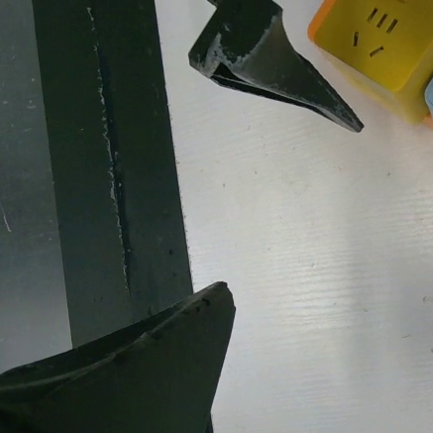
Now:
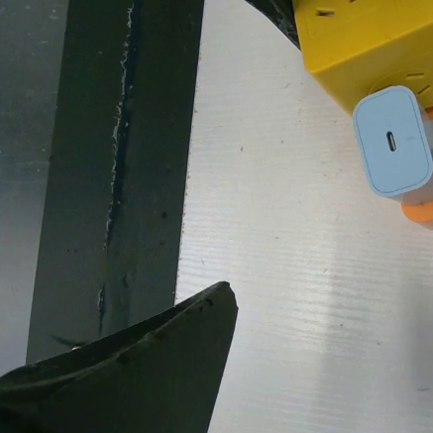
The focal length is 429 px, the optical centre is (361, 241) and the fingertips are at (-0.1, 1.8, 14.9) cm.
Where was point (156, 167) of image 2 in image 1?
[154, 215]
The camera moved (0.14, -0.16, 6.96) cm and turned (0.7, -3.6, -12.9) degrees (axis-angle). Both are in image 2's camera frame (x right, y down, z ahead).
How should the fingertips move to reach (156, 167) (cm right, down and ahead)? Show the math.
In image 1: (154, 215)
Lens distortion: small
Without the rotation = (154, 215) rotated by (-0.7, 3.6, 12.9) degrees = (196, 180)
Shift in x = 196 - 156 = 40 px
Pixels from centre = 196 - 361 = -165 px
Depth = (focal length · move right - pixels from centre · move ahead) / shift = (429 · 0.14 - (-165) · 6.96) / 40 = (60.06 - (-1148.4)) / 40 = 1208.46 / 40 = 30.2 cm
Right of the camera ≈ -14.6 cm
Down from the camera ≈ -5.2 cm
From the fingertips = (right, down, depth) - fingertips = (-14.6, -5.2, 30.2) - (-0.1, 1.8, 14.9) = (-14.5, -7.0, 15.3) cm
Would closing now pinch that exact spot? no
